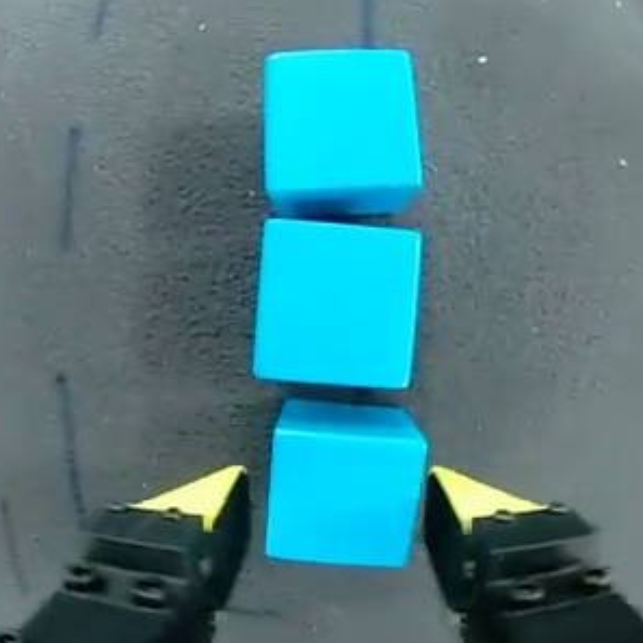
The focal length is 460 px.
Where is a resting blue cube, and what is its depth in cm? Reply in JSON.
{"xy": [338, 282], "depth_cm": 8.2}
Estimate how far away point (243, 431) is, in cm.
11.1
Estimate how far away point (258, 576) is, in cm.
11.2
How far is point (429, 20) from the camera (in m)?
0.112
